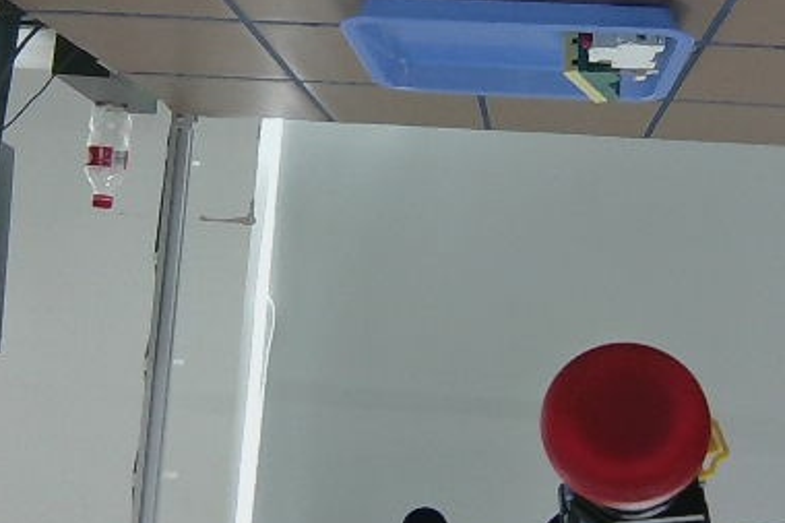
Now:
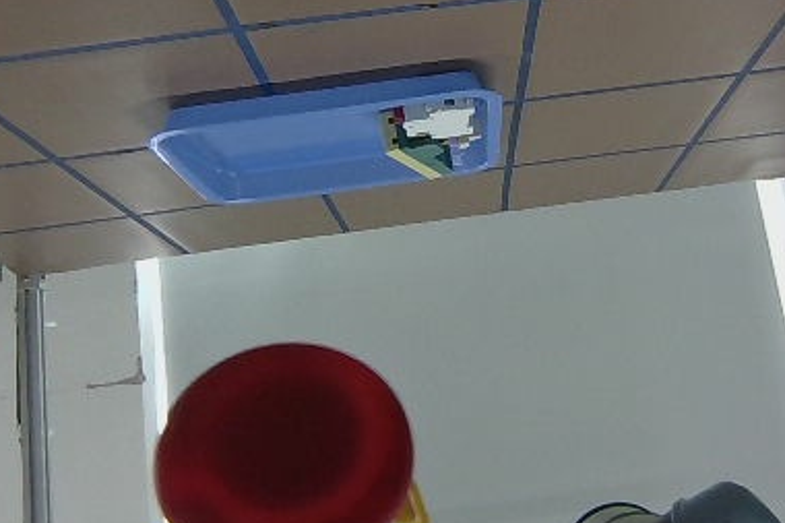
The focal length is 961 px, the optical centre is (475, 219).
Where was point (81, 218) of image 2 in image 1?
[248, 74]
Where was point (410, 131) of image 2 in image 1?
[593, 56]
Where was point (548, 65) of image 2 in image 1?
[746, 16]
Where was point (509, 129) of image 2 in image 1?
[683, 67]
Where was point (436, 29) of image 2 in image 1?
out of view
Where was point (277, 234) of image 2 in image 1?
[423, 120]
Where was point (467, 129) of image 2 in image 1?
[649, 63]
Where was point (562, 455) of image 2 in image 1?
hidden
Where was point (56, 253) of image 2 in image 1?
[213, 100]
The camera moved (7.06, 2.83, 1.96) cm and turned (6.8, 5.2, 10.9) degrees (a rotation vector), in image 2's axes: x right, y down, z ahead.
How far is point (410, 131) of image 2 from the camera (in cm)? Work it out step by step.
In image 1: (593, 56)
Lens distortion: small
With the camera's turn undone = (593, 56) rotated by (-6.8, -5.2, -10.9) degrees = (483, 161)
Parallax in x = 483 − 410 = 73 px
Pixels from centre = 483 − 475 = 8 px
Depth = (focal length × move right − pixels from centre × move ahead) ÷ parallax = (961 × 7.06 − 8 × 1.96) ÷ 73 = (6784.66 − 15.68) ÷ 73 = 6768.98 ÷ 73 = 92.7 cm
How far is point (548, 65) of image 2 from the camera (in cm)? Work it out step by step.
In image 1: (746, 16)
Lens distortion: small
With the camera's turn undone = (746, 16) rotated by (-6.8, -5.2, -10.9) degrees = (619, 98)
Parallax in x = 619 − 548 = 71 px
Pixels from centre = 619 − 475 = 144 px
Depth = (focal length × move right − pixels from centre × move ahead) ÷ parallax = (961 × 7.06 − 144 × 1.96) ÷ 71 = (6784.66 − 282.24) ÷ 71 = 6502.42 ÷ 71 = 91.6 cm
